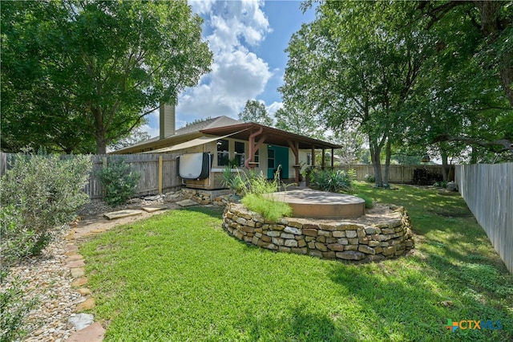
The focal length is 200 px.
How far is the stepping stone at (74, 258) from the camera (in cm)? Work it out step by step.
Opposite edges: (66, 259), (82, 256)
True span ≈ 28.7 cm
Span in pixels = √((82 − 66)² + (259 − 256)²) = 16 px
Distance from the camera = focal length × true span / span in pixels = 200 × 28.7 / 16 = 358.8 cm
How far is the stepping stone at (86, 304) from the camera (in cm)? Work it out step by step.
Opposite edges: (76, 307), (95, 302)
True span ≈ 22.4 cm
Span in pixels = √((95 − 76)² + (307 − 302)²) = 20 px
Distance from the camera = focal length × true span / span in pixels = 200 × 22.4 / 20 = 224.0 cm
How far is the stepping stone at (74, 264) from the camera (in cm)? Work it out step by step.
Opposite edges: (65, 265), (84, 263)
True span ≈ 30.3 cm
Span in pixels = √((84 − 65)² + (265 − 263)²) = 19 px
Distance from the camera = focal length × true span / span in pixels = 200 × 30.3 / 19 = 318.9 cm
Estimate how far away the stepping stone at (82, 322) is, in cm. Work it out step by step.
Opposite edges: (68, 321), (94, 319)
True span ≈ 27.3 cm
Span in pixels = √((94 − 68)² + (321 − 319)²) = 26 px
Distance from the camera = focal length × true span / span in pixels = 200 × 27.3 / 26 = 210.0 cm
